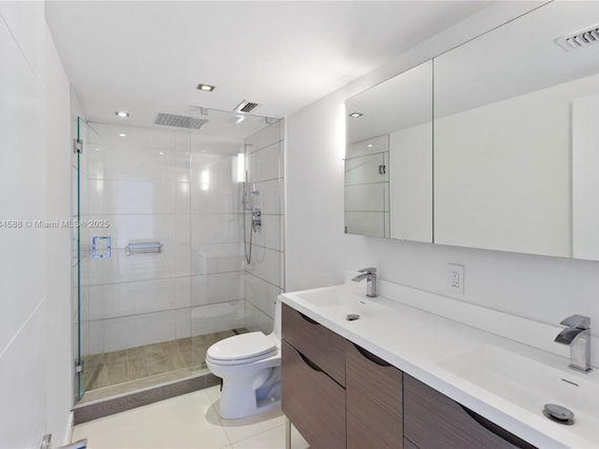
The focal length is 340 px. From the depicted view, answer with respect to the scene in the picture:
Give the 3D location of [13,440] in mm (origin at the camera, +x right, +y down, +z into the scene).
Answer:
(-446, 337, 549)

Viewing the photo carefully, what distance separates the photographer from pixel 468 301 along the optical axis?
5.03 ft

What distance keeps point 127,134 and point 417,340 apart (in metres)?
3.26

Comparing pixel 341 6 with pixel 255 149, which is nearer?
pixel 341 6

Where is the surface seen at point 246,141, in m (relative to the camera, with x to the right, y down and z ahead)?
(-0.50, -0.78, 3.23)

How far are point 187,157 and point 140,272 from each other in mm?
1251

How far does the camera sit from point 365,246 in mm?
2174

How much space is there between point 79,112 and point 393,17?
98.1 inches

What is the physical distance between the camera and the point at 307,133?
2.77m

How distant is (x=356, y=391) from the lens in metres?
1.41

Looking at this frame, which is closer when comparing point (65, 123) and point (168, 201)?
point (65, 123)

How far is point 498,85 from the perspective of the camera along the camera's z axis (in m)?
1.37

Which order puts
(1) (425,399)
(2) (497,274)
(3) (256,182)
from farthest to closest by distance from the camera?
(3) (256,182), (2) (497,274), (1) (425,399)

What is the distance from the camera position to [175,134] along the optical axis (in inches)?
139

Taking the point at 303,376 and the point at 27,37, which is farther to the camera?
the point at 303,376

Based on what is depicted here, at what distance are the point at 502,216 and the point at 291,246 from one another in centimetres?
193

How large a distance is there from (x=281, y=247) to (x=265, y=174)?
2.27 feet

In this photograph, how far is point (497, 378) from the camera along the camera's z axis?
1.24m

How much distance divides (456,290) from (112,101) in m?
2.76

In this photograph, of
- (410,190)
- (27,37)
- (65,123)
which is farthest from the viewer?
(65,123)

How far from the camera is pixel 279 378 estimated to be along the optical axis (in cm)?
262

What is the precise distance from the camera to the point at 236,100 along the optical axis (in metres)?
2.66

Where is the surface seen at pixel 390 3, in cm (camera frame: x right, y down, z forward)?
(39, -94, 143)
